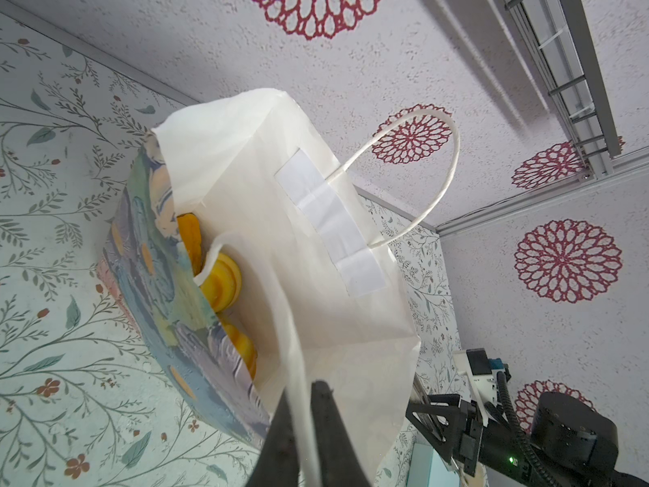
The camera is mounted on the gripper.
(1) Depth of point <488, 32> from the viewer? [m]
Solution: The distance from the camera to point <488, 32> is 0.419m.
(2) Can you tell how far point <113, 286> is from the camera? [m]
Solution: In camera coordinates, point <113, 286> has a depth of 0.279m.
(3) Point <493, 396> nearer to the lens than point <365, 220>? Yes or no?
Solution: no
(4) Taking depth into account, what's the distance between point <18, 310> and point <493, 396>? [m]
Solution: The segment joining point <18, 310> and point <493, 396> has a length of 0.582m.
